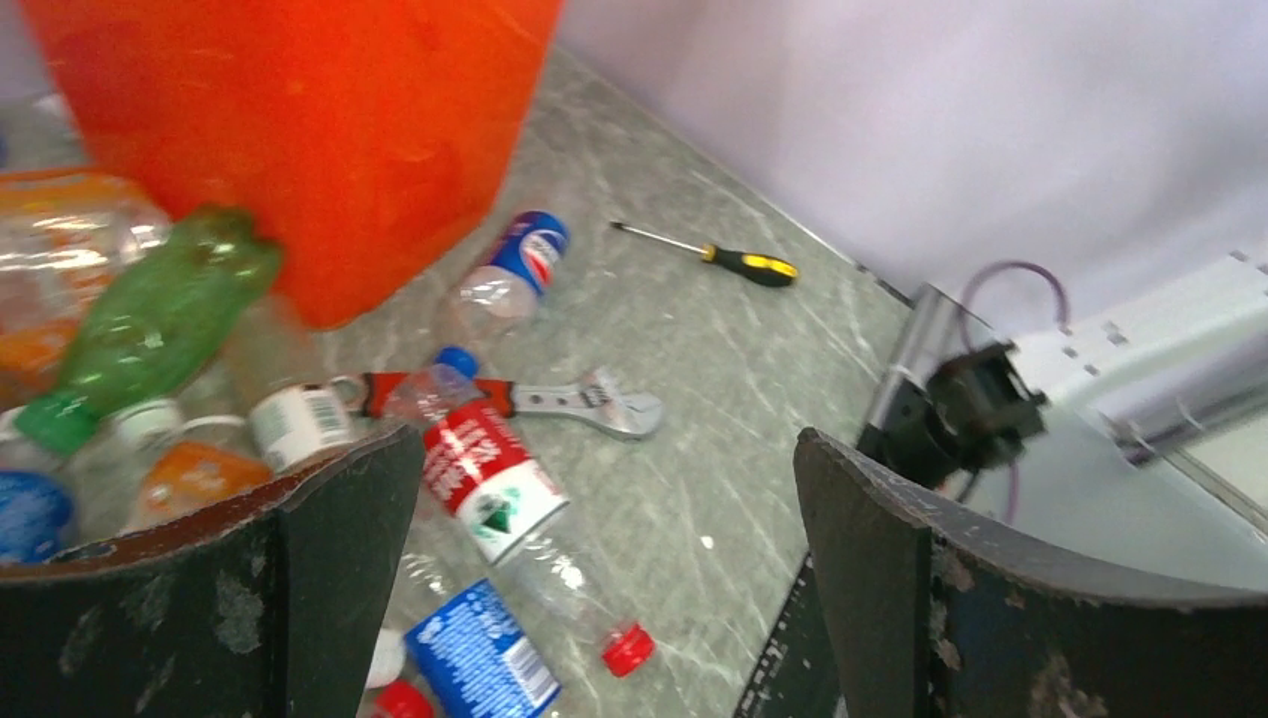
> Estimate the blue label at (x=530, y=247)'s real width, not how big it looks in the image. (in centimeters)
I'd estimate 4.8 cm.
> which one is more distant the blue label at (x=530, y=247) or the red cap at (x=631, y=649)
The farther one is the blue label.
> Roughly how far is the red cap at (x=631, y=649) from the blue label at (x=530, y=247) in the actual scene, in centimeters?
Looks like 30.5 cm.
